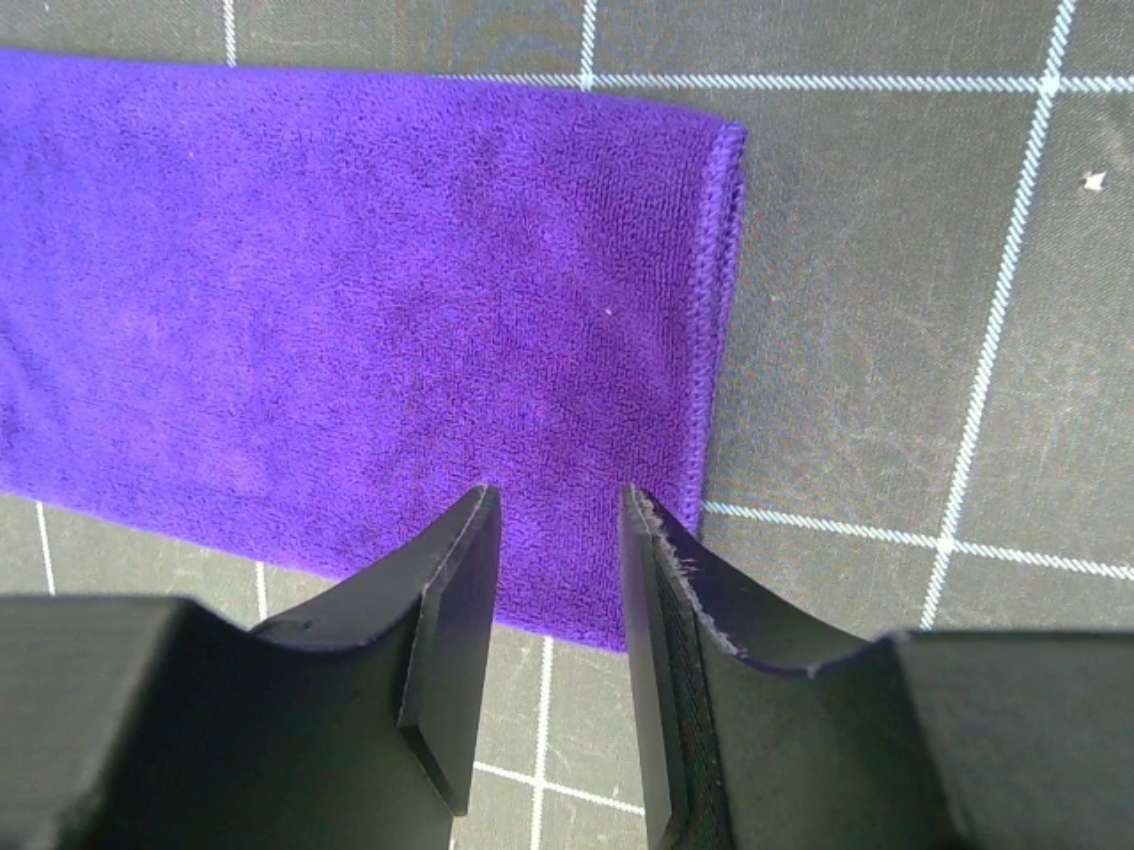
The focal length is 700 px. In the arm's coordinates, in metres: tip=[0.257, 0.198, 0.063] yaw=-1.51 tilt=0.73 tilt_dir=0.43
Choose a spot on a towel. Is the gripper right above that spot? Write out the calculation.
Towel: pixel (312, 301)
Where the gripper would land: (603, 464)
Error right in the picture ≈ -0.085 m
Error up in the picture ≈ 0.041 m
Picture right, in the arm's axes = (cos(yaw), sin(yaw)) = (cos(-1.51), sin(-1.51)) = (0.061, -0.998)
Picture up, in the arm's axes = (-sin(yaw), cos(yaw)) = (0.998, 0.061)
Move = error right × picture right + error up × picture up = -0.085 × (0.061, -0.998) + 0.041 × (0.998, 0.061) = (0.036, 0.087) m
New position = tip + move = (0.257, 0.198) + (0.036, 0.087) = (0.293, 0.285) m
Length of the move = √(0.036² + 0.087²) = 0.094 m
Lined up (within 0.02 m)? 0.094 ≥ 0.02, so no
